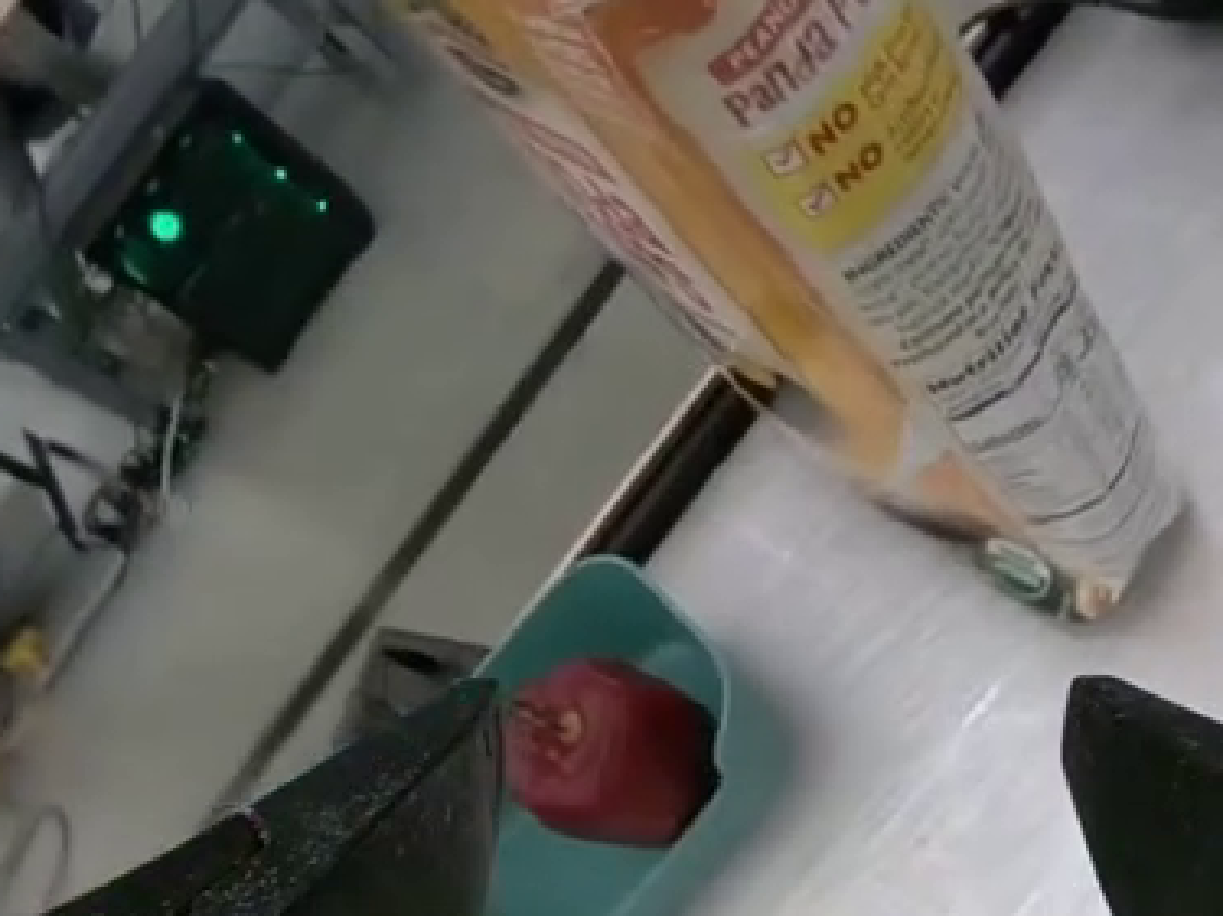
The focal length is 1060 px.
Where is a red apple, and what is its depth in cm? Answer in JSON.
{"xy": [611, 757], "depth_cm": 32.5}
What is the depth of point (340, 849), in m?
0.069
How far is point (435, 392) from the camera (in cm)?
207.9
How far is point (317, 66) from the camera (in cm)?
280.0
